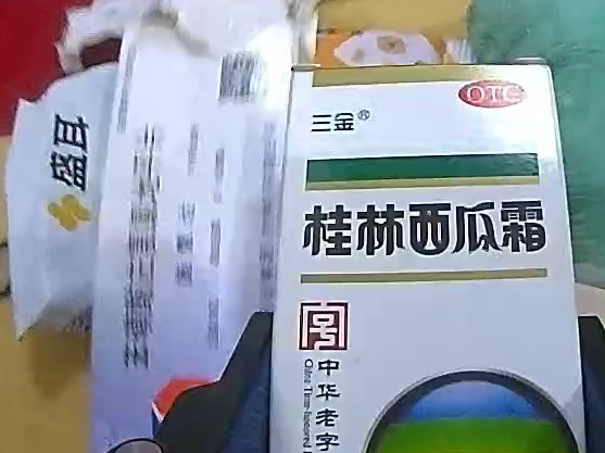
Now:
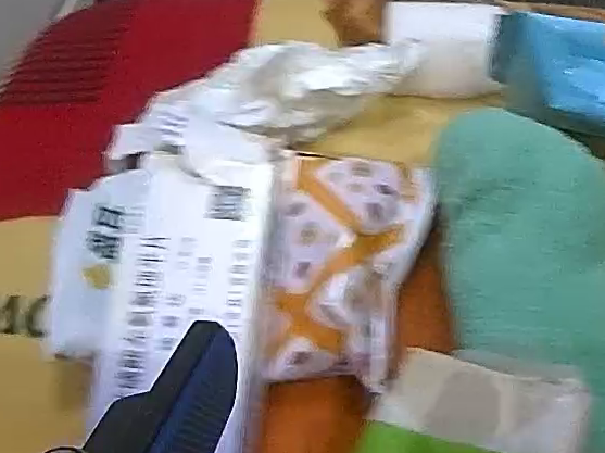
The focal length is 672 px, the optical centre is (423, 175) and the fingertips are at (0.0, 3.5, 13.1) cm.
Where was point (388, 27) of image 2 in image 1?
out of view
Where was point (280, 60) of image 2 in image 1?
out of view
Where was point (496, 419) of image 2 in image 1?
out of view
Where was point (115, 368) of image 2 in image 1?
[123, 312]
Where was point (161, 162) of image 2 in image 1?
[147, 36]
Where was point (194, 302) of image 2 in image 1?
[213, 213]
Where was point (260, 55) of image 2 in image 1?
out of view
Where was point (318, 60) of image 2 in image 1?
out of view
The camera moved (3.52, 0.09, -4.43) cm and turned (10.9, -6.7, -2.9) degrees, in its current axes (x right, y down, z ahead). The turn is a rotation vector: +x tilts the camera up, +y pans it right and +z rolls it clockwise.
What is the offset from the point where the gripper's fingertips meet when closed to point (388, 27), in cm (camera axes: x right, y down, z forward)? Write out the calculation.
Match in image 1: out of view, so can't triangulate
Estimated depth ≈ 30.2 cm
Right of the camera = (x - centre x) * depth / focal length = (388 - 423) * 30.2 / 672 = -1.6 cm
Down from the camera = (y - centre y) * depth / focal length = (27 - 175) * 30.2 / 672 = -6.7 cm
Offset = (right, down, depth) - fingertips = (-1.6, -6.7, 30.2) - (0.0, 3.5, 13.1) = (-1.6, -10.2, 17.1) cm
Would closing now pinch that exact spot? no
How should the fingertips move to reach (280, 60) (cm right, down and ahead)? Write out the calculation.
Match in image 1: out of view, so can't triangulate
Estimated depth ≈ 24.0 cm
Right of the camera ≈ -5.3 cm
Down from the camera ≈ -4.2 cm
Offset = (right, down, depth) - fingertips = (-5.3, -4.2, 24.0) - (0.0, 3.5, 13.1) = (-5.3, -7.7, 10.9) cm
Would closing now pinch that exact spot? no
